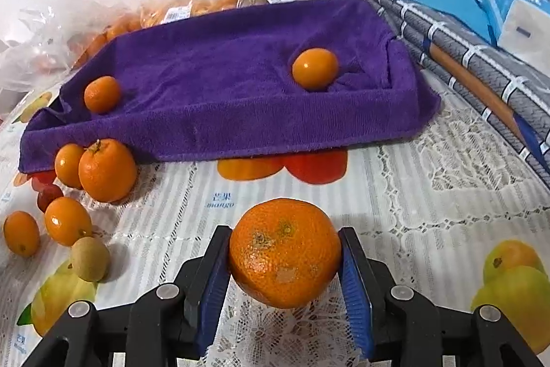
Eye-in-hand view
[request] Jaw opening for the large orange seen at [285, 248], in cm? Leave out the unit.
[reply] 3.8
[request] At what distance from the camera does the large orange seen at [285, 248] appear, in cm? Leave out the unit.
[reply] 9.6
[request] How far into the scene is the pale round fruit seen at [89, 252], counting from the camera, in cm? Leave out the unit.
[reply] 13.5
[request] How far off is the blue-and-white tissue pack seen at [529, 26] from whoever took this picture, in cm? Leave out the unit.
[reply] 18.2
